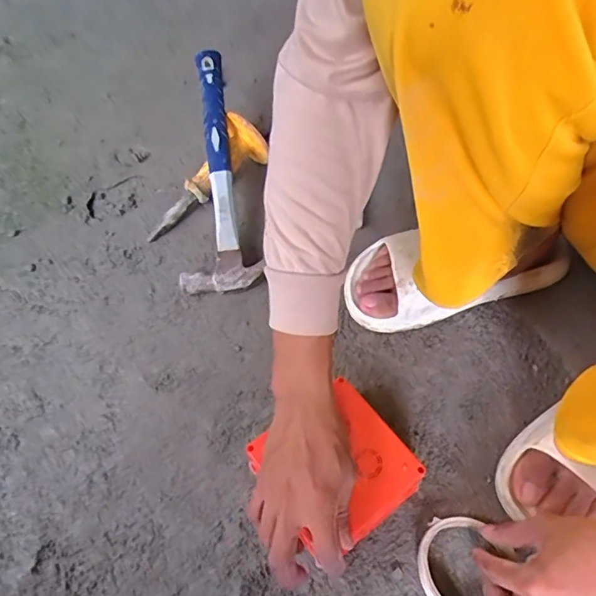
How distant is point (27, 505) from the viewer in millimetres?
478

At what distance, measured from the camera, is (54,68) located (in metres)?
0.847

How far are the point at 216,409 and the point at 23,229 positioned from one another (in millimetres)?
379

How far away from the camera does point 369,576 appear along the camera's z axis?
1.418ft

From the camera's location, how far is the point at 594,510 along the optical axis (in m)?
0.424

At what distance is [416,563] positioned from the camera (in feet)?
1.424

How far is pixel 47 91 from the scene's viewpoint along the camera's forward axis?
85.7cm

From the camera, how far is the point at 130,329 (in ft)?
1.877

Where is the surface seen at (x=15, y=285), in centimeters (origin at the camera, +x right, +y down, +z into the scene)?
(-35.9, -1.6, 60.8)

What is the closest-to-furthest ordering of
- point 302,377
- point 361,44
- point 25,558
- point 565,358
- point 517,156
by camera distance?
point 517,156 → point 361,44 → point 302,377 → point 25,558 → point 565,358

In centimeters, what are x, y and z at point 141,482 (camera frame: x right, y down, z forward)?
(-16.0, 18.9, 49.0)

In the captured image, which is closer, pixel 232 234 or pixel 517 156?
pixel 517 156

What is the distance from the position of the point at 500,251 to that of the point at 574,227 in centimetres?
8.3

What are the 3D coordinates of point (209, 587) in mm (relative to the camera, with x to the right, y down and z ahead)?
(-81, 263, 435)

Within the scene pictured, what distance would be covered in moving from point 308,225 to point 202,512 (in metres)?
0.307

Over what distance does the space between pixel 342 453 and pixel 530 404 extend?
240 mm

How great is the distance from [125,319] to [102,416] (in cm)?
11.8

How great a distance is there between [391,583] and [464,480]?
11.8cm

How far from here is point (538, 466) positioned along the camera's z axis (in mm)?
439

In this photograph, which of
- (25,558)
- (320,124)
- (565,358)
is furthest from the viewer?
(565,358)

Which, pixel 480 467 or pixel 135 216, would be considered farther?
pixel 135 216

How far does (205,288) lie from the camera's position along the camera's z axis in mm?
579

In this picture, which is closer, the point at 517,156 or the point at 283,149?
the point at 517,156
